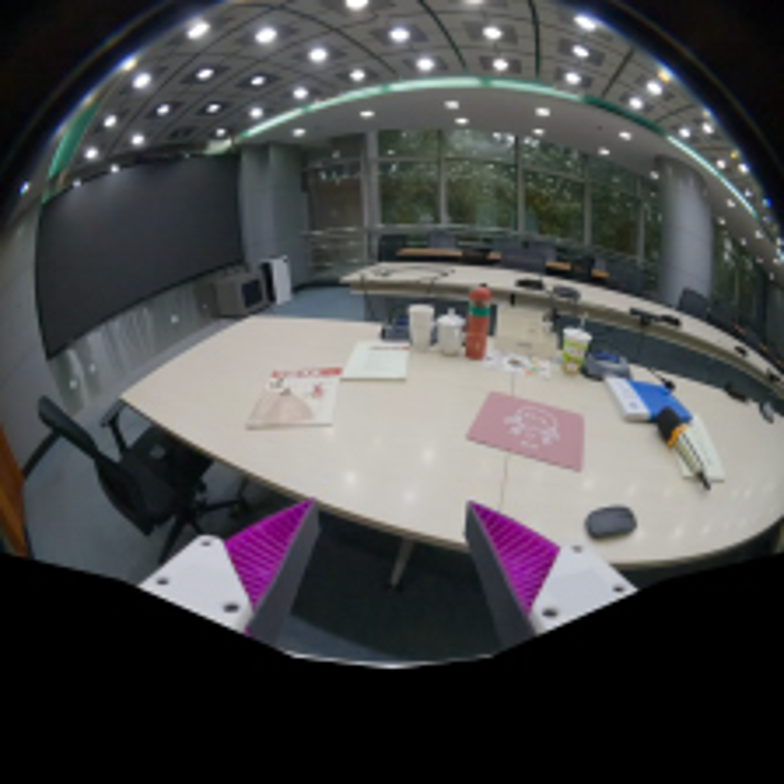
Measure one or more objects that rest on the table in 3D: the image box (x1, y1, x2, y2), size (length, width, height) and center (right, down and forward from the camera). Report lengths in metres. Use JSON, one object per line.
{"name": "black computer mouse", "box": [584, 508, 637, 539], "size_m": [0.115, 0.049, 0.018], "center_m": [0.375, 0.227, 0.384]}

